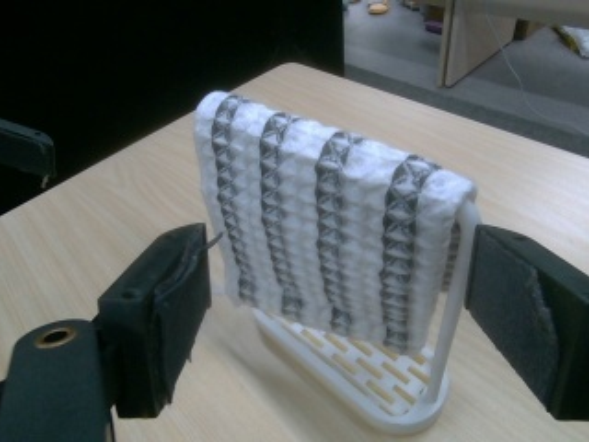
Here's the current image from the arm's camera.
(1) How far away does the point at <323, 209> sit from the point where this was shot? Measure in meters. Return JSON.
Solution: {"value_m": 0.176}
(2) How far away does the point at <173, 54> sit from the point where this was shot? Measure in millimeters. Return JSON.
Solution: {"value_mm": 1212}
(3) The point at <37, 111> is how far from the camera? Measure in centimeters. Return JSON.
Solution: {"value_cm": 100.2}
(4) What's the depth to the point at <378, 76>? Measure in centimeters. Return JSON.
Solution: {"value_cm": 184.5}
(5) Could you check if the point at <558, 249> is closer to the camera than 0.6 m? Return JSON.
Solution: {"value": true}
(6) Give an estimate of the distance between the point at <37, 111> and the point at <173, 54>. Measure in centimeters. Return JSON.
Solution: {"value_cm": 41.7}
